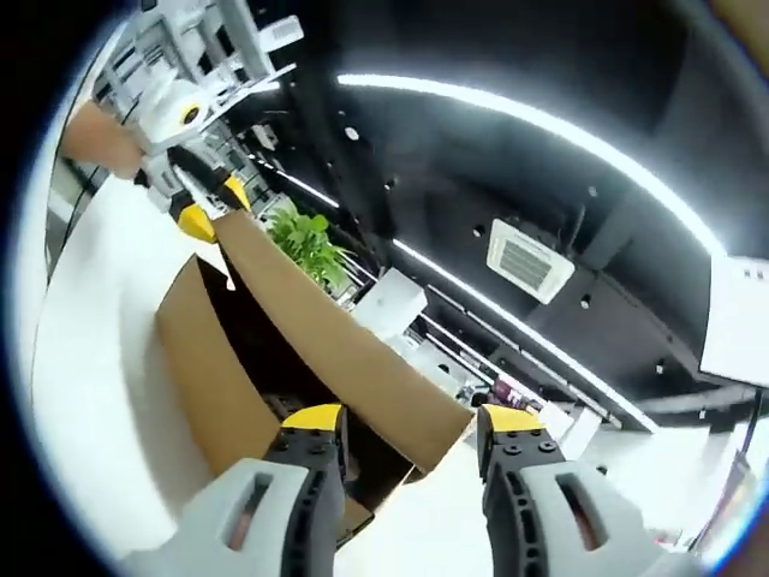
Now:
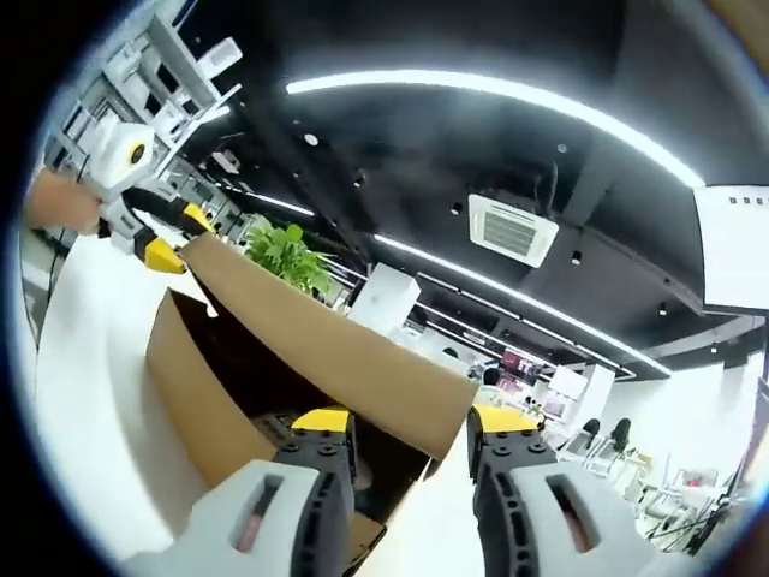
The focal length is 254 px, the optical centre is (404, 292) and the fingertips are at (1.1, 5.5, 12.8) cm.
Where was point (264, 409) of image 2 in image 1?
[269, 389]
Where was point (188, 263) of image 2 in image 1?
[218, 234]
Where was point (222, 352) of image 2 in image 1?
[238, 327]
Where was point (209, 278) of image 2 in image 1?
[235, 253]
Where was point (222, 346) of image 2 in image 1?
[238, 321]
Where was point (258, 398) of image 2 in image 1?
[265, 377]
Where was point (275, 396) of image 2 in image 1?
[281, 378]
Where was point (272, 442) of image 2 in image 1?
[273, 423]
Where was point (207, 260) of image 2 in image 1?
[236, 235]
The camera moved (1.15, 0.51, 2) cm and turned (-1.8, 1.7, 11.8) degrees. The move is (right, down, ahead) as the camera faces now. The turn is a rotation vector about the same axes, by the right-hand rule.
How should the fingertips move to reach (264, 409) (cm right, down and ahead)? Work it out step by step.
Match in image 1: (269, 389)
Lens distortion: too large to triangulate
Depth by eye ≈ 18.8 cm
Right of the camera ≈ -12.8 cm
Down from the camera ≈ 10.7 cm
From the fingertips = (right, down, depth) - fingertips = (-12.8, 10.7, 18.8) - (1.1, 5.5, 12.8) = (-13.9, 5.2, 6.0) cm
Between the fingers? no
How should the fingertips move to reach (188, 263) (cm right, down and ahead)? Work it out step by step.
Match in image 1: (218, 234)
Lens distortion: too large to triangulate
Depth by eye ≈ 18.3 cm
Right of the camera ≈ -21.7 cm
Down from the camera ≈ -2.9 cm
From the fingertips = (right, down, depth) - fingertips = (-21.7, -2.9, 18.3) - (1.1, 5.5, 12.8) = (-22.8, -8.4, 5.5) cm
Between the fingers? no
